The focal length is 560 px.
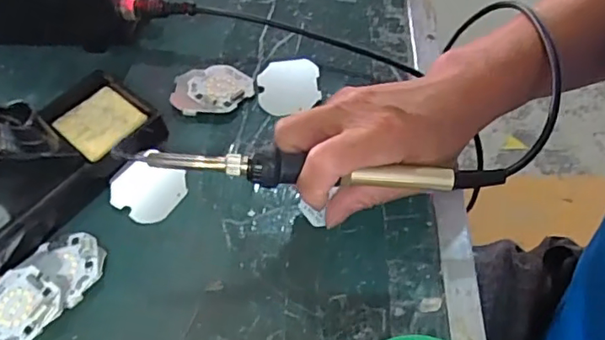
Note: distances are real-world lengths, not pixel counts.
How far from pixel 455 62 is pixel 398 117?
7.8 cm

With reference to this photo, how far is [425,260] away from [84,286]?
21.0cm

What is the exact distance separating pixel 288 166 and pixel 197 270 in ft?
0.320

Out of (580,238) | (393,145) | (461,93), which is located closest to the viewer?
(393,145)

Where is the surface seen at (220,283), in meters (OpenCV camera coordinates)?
(-0.051, 0.070, 0.346)

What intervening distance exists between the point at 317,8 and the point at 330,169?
24.3 centimetres

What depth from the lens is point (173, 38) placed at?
1.526 feet

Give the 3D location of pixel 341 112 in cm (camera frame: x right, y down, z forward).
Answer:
(2.2, -3.2, 30.8)

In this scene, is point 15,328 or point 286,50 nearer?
point 15,328

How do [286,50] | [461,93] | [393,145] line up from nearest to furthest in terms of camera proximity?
1. [393,145]
2. [461,93]
3. [286,50]

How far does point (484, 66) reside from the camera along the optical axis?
34.4 centimetres

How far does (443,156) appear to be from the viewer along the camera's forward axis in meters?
0.322

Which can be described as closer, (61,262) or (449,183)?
(449,183)

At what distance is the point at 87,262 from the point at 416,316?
20.5 centimetres

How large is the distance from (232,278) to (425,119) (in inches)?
6.01

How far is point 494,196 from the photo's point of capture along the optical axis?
1.250 m

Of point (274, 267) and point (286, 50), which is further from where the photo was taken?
point (286, 50)

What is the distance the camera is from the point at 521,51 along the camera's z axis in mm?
345

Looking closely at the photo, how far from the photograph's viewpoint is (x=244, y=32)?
46.6cm

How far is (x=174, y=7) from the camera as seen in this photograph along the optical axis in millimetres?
432

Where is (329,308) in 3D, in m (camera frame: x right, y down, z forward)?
(0.016, 0.083, 0.335)

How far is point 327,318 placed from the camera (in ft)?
1.088

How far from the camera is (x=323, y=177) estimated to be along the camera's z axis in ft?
0.935
